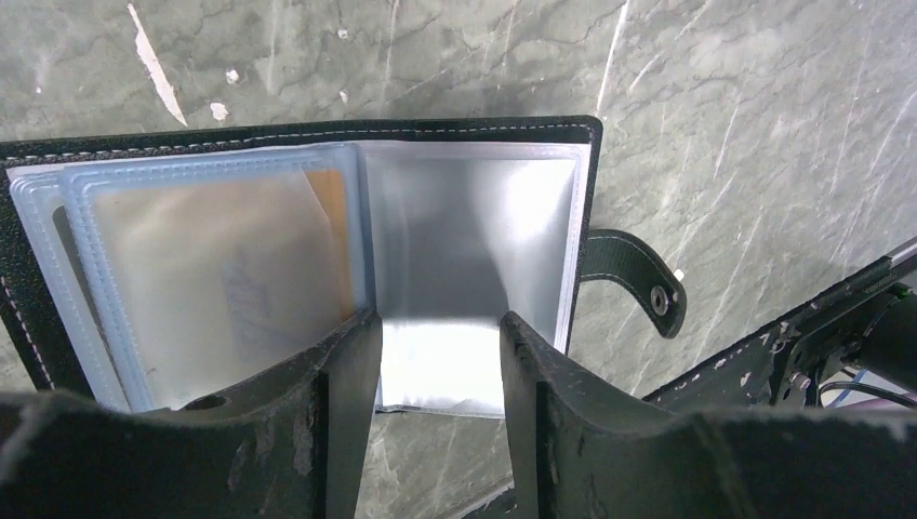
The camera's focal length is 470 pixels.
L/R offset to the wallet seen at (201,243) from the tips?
Left 58 millimetres.
